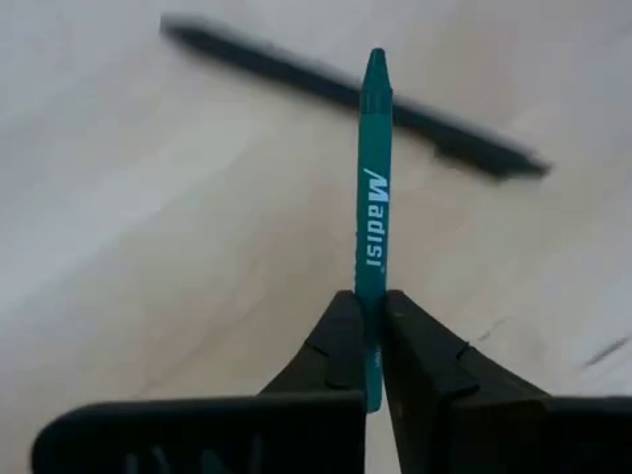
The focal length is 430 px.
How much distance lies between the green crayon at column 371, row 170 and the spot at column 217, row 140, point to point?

7 cm

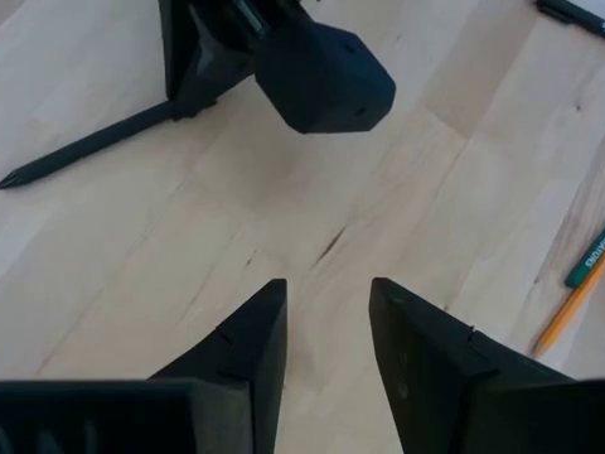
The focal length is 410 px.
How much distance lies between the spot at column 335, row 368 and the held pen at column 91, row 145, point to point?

20 cm

